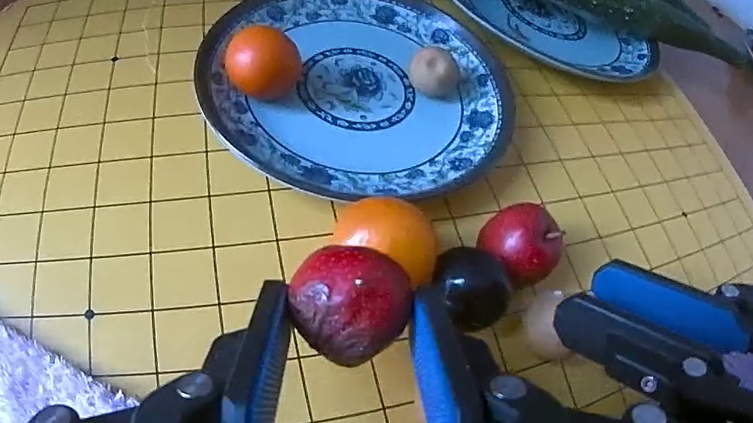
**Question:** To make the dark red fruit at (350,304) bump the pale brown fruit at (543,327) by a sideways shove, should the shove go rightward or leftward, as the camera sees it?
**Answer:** rightward

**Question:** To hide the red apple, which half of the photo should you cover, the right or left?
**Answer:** right

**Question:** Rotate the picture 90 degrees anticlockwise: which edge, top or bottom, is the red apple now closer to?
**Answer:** top

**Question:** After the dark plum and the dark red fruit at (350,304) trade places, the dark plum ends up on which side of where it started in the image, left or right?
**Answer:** left

